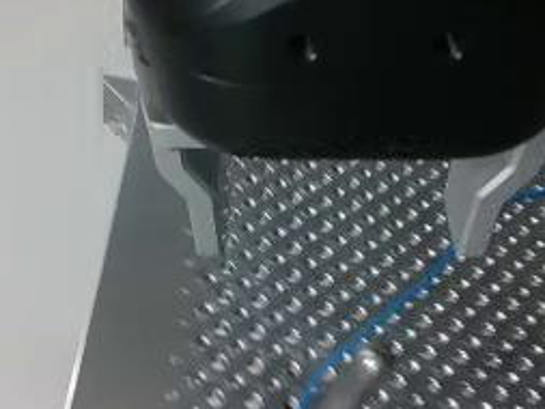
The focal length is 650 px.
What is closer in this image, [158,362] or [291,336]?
[158,362]

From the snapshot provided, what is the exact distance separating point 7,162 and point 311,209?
0.655 feet

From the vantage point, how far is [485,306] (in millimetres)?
408

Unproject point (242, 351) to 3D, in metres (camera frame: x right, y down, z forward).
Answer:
(-0.017, 0.082, 0.362)

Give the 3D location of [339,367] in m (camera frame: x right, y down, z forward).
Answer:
(0.038, 0.091, 0.366)

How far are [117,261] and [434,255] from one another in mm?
201

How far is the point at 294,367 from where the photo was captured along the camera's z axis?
36.4 centimetres

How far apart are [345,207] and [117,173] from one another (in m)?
0.155

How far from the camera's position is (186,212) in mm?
412

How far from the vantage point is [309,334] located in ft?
1.229

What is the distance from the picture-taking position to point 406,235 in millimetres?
430

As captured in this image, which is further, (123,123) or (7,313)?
(123,123)

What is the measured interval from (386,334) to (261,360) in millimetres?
77

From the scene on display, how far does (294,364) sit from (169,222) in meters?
0.116

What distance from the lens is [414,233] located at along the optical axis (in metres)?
0.433

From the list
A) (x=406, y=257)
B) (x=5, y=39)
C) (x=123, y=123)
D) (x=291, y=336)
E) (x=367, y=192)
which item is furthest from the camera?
(x=5, y=39)

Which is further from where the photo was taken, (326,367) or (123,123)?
(123,123)

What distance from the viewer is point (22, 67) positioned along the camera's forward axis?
0.493 meters

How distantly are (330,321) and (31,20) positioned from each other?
344 millimetres

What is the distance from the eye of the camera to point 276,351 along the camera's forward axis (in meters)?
0.368

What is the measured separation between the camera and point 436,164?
474 mm

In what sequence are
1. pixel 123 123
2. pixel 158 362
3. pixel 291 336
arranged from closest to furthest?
pixel 158 362 → pixel 291 336 → pixel 123 123

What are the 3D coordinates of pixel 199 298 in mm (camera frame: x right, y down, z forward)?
(-42, 54, 378)
